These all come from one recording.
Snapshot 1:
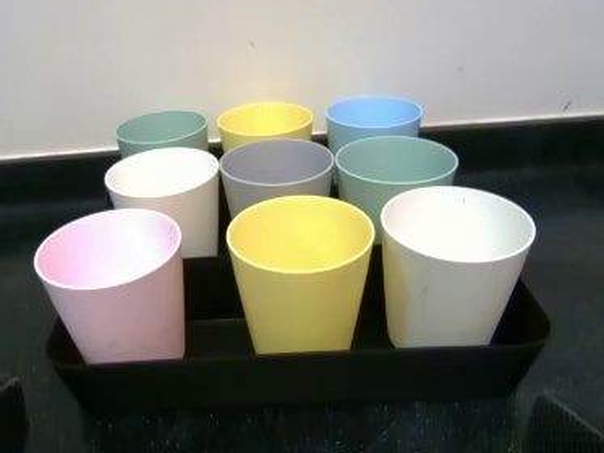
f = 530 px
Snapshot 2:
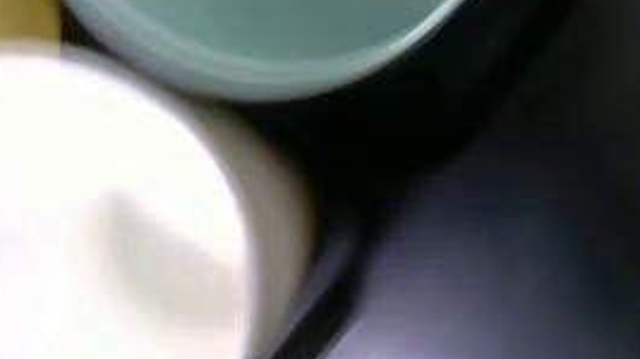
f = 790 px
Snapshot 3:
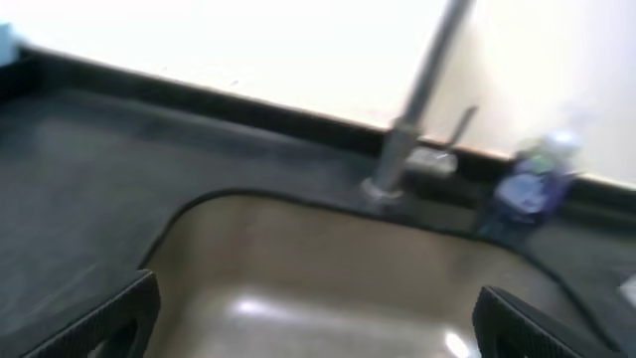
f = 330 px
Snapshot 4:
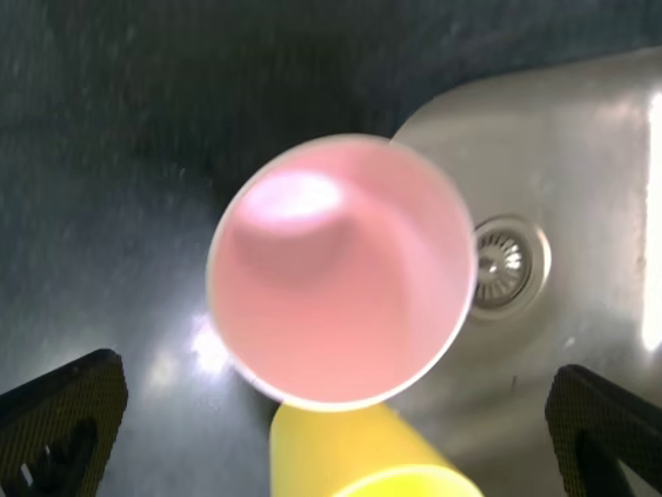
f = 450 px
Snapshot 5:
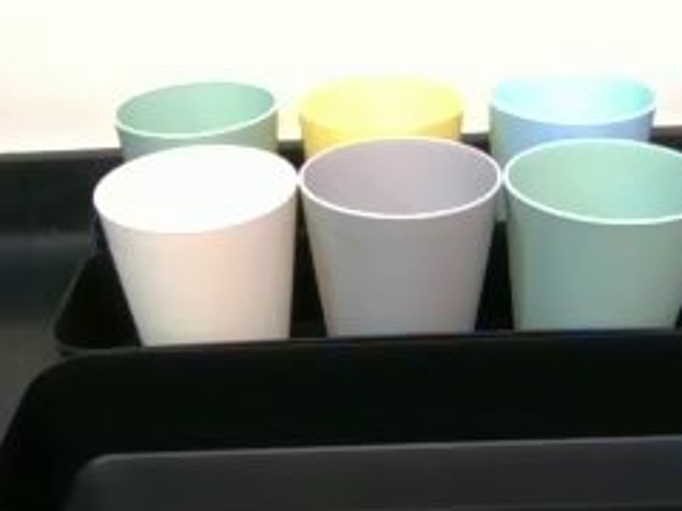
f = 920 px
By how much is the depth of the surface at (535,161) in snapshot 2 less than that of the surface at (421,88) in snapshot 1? 0.336 m
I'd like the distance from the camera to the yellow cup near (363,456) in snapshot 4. approx. 0.157 m
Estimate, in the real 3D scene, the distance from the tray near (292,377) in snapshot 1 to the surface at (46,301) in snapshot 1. approx. 0.214 m
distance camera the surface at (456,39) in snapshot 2 approx. 0.202 m
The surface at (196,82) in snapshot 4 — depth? approx. 0.182 m
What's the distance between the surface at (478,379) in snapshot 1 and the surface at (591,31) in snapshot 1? approx. 0.383 m
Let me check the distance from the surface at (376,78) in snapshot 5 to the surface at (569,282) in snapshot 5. approx. 0.195 m
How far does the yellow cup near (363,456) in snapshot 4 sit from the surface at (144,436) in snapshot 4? approx. 0.101 m
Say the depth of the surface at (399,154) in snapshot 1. approx. 0.414 m
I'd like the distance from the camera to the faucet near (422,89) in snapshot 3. approx. 0.352 m
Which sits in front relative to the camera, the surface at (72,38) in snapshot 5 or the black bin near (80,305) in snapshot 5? the black bin near (80,305) in snapshot 5
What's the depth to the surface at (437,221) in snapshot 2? approx. 0.205 m
